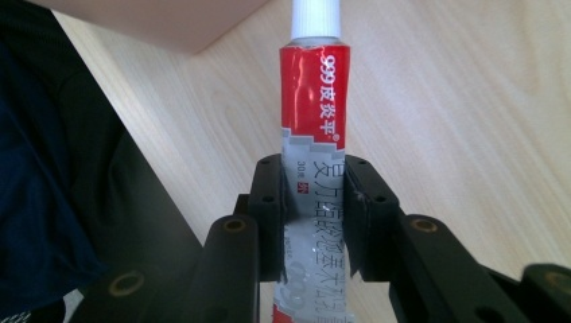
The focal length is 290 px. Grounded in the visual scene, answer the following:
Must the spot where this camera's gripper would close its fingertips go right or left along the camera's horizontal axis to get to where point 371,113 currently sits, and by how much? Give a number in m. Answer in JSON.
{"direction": "right", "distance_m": 0.047}

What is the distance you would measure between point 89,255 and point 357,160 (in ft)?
1.018

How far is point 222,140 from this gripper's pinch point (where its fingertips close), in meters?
0.109

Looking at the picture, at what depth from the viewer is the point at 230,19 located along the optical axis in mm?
177

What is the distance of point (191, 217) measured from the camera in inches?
8.57

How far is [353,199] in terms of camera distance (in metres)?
0.086

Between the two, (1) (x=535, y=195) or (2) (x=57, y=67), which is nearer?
(1) (x=535, y=195)

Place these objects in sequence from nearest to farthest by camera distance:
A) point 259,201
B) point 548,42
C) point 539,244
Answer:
point 259,201, point 548,42, point 539,244

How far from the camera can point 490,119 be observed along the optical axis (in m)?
0.180

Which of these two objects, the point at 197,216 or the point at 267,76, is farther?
the point at 197,216

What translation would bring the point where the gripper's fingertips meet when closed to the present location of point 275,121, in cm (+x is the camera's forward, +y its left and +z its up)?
(8.6, 1.5, 3.6)

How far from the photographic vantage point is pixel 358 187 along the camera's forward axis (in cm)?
8.5

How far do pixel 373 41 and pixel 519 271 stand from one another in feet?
0.590

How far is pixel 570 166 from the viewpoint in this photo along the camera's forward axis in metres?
0.178

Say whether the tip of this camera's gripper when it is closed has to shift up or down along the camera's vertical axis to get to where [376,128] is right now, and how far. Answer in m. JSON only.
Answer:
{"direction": "up", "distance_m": 0.030}

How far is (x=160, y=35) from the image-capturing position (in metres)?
0.153

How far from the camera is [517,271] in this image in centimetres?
19.4

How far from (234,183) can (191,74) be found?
0.266 feet

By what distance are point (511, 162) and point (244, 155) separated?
17.2cm

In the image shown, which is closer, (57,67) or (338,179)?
(338,179)

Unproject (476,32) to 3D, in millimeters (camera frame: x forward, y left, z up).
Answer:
(173, -114, 77)

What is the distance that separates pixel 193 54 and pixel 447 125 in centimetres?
17.2

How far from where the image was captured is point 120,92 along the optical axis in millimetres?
209

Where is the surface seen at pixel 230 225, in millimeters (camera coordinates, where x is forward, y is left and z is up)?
(74, 13, -16)

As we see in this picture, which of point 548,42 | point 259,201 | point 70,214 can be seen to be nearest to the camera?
point 259,201

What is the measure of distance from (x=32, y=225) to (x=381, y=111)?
32.4cm

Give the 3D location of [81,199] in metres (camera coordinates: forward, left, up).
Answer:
(0.279, 0.195, -0.036)
